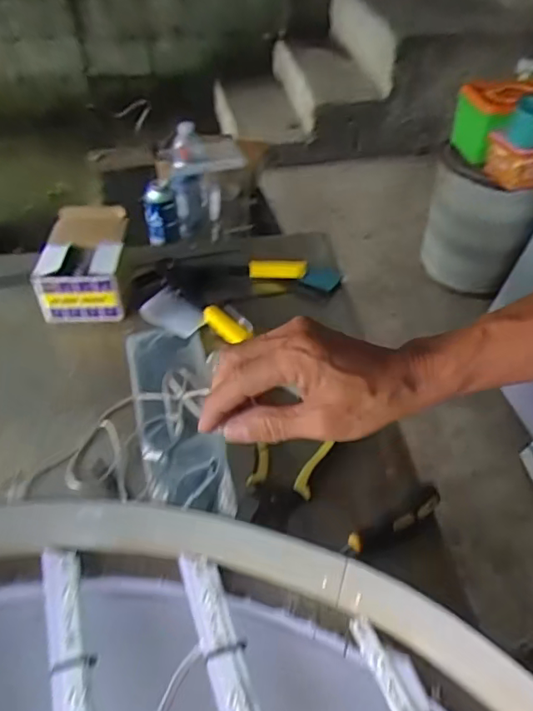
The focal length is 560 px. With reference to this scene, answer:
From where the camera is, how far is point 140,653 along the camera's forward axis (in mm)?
553

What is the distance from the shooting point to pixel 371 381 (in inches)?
13.33

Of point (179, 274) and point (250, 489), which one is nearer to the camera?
point (250, 489)

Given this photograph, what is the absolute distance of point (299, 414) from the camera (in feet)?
1.13

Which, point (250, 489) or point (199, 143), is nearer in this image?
point (250, 489)

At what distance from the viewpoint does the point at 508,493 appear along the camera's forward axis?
149.6 centimetres

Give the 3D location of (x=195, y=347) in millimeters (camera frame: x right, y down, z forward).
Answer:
(-97, -11, 755)

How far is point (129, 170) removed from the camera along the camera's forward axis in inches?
60.90

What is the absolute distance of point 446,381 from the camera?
35.3 centimetres

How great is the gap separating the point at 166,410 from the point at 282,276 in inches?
12.23

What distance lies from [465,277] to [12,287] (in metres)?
1.68

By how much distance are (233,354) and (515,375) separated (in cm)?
18.4

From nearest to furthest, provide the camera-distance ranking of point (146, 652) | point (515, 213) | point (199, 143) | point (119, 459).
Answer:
point (146, 652) < point (119, 459) < point (199, 143) < point (515, 213)

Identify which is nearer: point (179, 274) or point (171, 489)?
point (171, 489)

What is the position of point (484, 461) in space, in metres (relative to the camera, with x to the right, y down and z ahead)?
(0.606, 0.296, 1.549)

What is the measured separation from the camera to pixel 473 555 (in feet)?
4.51

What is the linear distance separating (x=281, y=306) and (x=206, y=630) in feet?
1.76

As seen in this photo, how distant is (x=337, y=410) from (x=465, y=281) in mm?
1897

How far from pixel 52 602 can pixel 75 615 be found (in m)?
0.03

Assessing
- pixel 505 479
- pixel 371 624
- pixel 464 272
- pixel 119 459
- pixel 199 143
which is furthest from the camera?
pixel 464 272

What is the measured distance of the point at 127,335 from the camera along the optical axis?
79.4cm

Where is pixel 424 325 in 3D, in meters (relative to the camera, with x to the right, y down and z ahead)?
(0.614, -0.115, 2.164)

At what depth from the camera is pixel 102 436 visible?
66.6 centimetres
